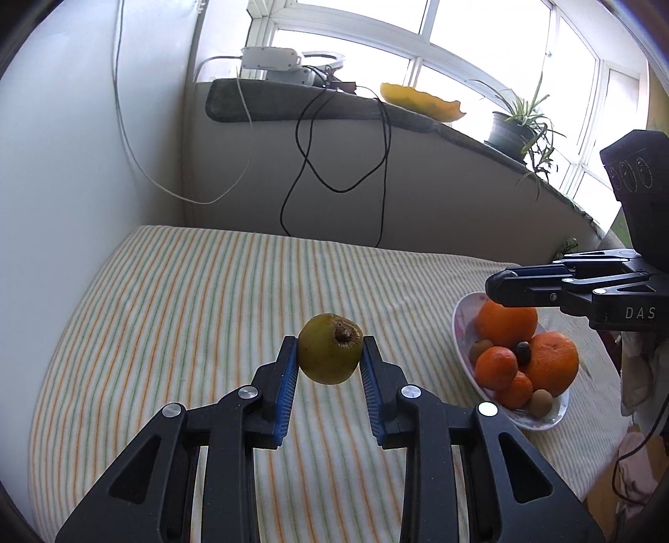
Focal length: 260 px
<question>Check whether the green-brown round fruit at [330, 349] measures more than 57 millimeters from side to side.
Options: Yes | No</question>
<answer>No</answer>
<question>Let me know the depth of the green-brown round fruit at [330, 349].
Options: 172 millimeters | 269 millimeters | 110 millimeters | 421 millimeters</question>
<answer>110 millimeters</answer>
